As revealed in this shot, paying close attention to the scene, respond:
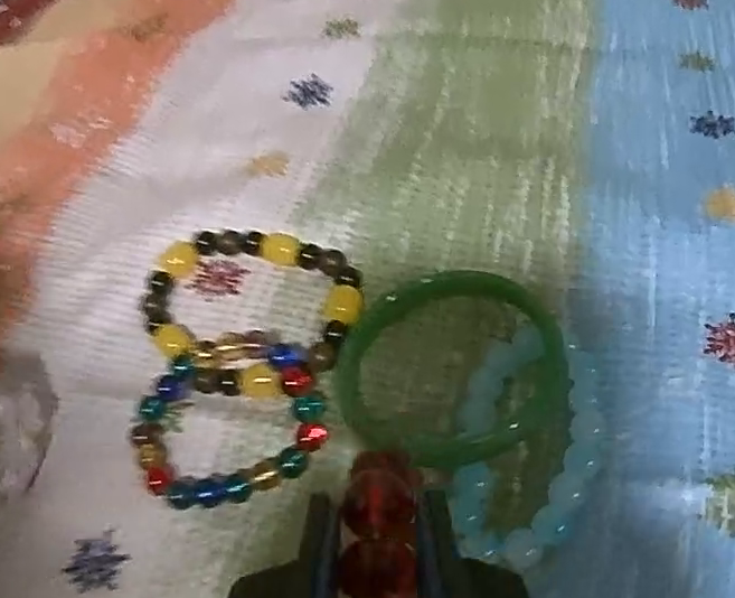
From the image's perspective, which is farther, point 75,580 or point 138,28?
point 138,28

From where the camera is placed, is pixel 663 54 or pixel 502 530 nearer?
pixel 502 530

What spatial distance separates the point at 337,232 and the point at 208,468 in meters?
0.10

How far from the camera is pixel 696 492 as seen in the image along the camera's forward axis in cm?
18.1

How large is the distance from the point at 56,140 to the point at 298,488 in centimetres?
24.8

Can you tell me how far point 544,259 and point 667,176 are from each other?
7.0 centimetres

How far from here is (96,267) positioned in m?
0.28

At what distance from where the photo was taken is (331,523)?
0.11 meters

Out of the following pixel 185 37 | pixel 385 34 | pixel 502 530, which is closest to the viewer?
pixel 502 530

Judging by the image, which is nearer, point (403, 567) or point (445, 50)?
point (403, 567)

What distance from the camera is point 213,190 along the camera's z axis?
11.45 inches

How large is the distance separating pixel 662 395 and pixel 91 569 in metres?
0.19

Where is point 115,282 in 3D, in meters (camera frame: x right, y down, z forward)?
(-0.103, -0.008, 0.268)

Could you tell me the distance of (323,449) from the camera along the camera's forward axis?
0.695 ft

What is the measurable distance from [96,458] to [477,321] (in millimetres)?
140

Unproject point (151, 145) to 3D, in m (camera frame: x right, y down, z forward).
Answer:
(-0.106, -0.076, 0.320)

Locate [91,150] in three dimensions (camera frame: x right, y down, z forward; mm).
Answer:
(-142, -78, 328)

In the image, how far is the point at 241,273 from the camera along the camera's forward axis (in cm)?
26.2

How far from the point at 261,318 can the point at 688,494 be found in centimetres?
15.7

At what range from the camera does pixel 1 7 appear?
0.50 m

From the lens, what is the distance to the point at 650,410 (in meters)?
0.20

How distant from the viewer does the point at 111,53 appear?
388 mm

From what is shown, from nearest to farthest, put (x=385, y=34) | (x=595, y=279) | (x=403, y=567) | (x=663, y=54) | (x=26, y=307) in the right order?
(x=403, y=567) < (x=595, y=279) < (x=26, y=307) < (x=663, y=54) < (x=385, y=34)
